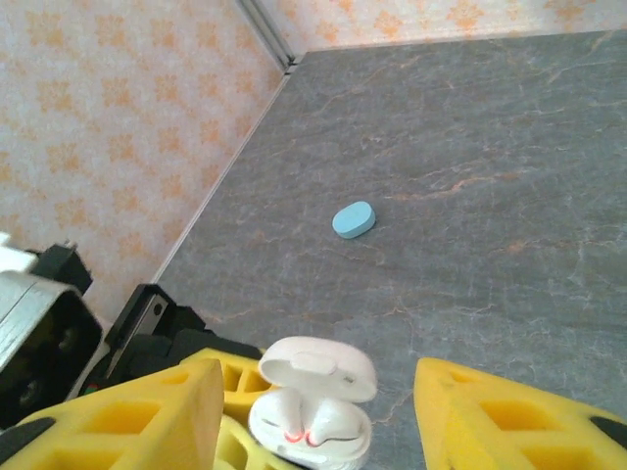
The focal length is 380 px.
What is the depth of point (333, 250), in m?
0.55
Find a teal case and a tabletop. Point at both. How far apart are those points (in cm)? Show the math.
Teal case: at (353, 220), depth ≈ 52.3 cm
Tabletop: at (490, 147), depth ≈ 50.6 cm
Difference in the image plane ≈ 20.6 cm
Depth difference = 52.3 - 50.6 = 1.7 cm
Straight-line distance = √(difference in the image plane² + depth difference²) = √(20.6² + 1.7²) = 20.7 cm
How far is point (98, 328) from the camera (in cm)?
14.0
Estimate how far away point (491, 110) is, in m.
0.53
